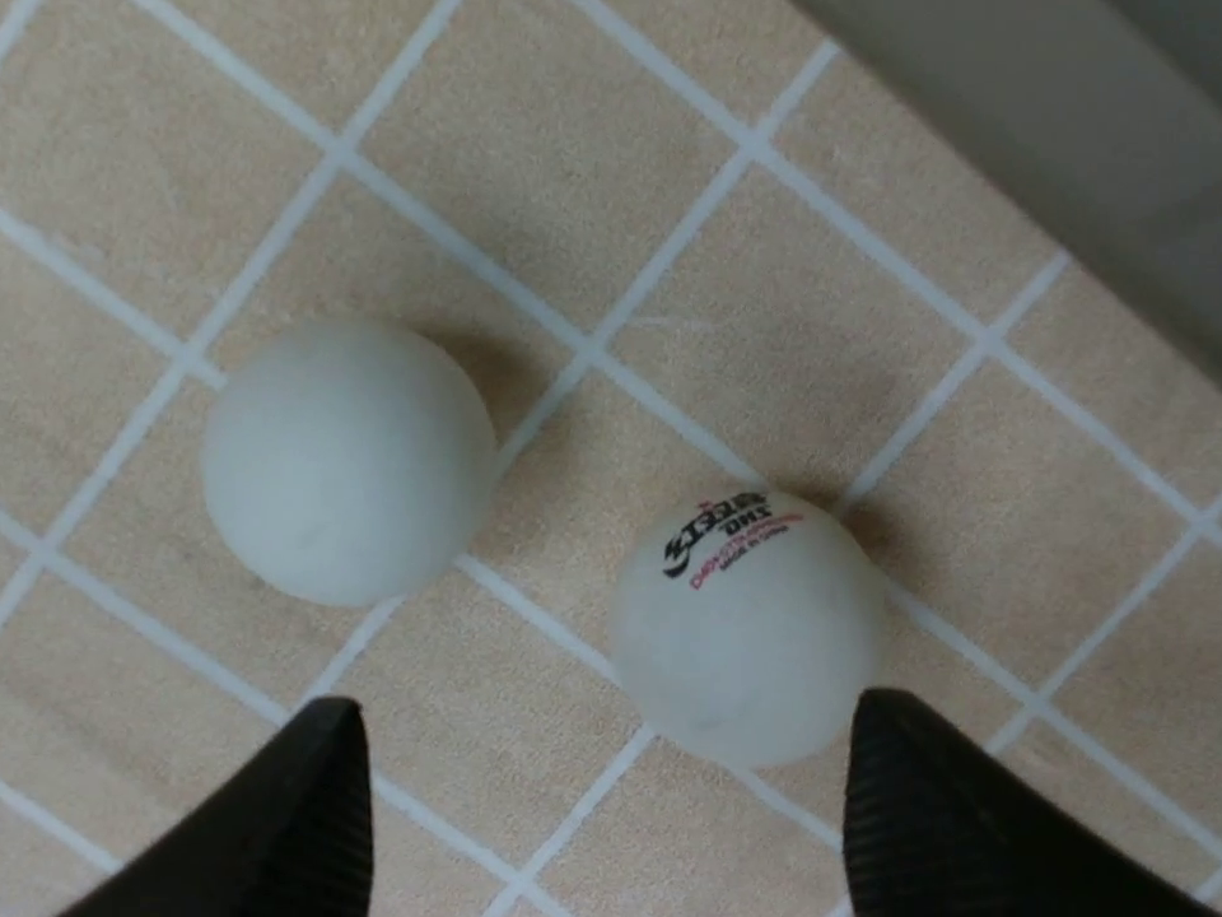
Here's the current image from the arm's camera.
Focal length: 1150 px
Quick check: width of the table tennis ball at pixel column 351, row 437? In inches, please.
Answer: 1.5
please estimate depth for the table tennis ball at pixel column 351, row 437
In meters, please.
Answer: 0.143
